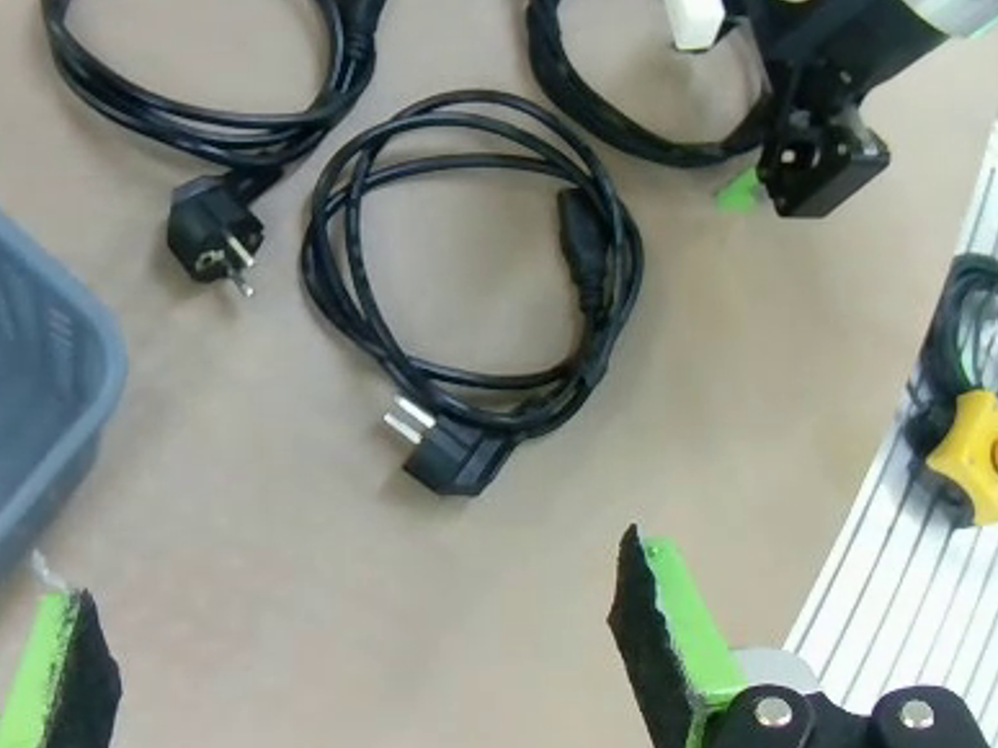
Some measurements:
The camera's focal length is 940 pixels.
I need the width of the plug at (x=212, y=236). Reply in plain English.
The breadth of the plug at (x=212, y=236) is about 1.5 inches.
